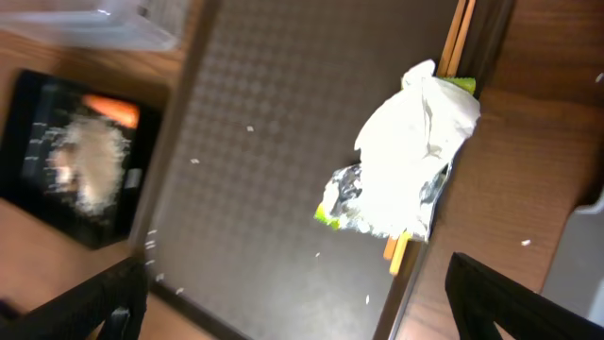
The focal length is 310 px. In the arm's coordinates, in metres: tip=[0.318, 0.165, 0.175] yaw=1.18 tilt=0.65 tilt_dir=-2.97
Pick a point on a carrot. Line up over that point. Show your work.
Carrot: pixel (116, 109)
Spot straight below the gripper: (376, 233)
Gap right in the picture ≈ -0.298 m
Gap up in the picture ≈ 0.132 m
Picture right, in the arm's axes = (cos(yaw), sin(yaw)) = (cos(1.18), sin(1.18)) = (0.381, 0.925)
Picture up, in the arm's axes = (-sin(yaw), cos(yaw)) = (-0.925, 0.381)
Move = gap right × picture right + gap up × picture up = -0.298 × (0.381, 0.925) + 0.132 × (-0.925, 0.381) = (-0.236, -0.225) m
New position = tip + move = (0.318, 0.165) + (-0.236, -0.225) = (0.082, -0.060) m
Length of the move = √((-0.236)² + (-0.225)²) = 0.326 m
Lined up already (within 0.02 m)? 0.326 ≥ 0.02, so no
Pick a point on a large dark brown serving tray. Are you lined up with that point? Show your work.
Large dark brown serving tray: pixel (296, 66)
Spot straight below the gripper: (376, 233)
Gap right in the picture ≈ -0.078 m
Gap up in the picture ≈ 0.159 m
Picture right, in the arm's axes = (cos(yaw), sin(yaw)) = (cos(1.18), sin(1.18)) = (0.381, 0.925)
Picture up, in the arm's axes = (-sin(yaw), cos(yaw)) = (-0.925, 0.381)
Move = gap right × picture right + gap up × picture up = -0.078 × (0.381, 0.925) + 0.159 × (-0.925, 0.381) = (-0.177, -0.012) m
New position = tip + move = (0.318, 0.165) + (-0.177, -0.012) = (0.141, 0.153) m
Length of the move = √((-0.177)² + (-0.012)²) = 0.177 m
Lined up (within 0.02 m)? 0.177 ≥ 0.02, so no
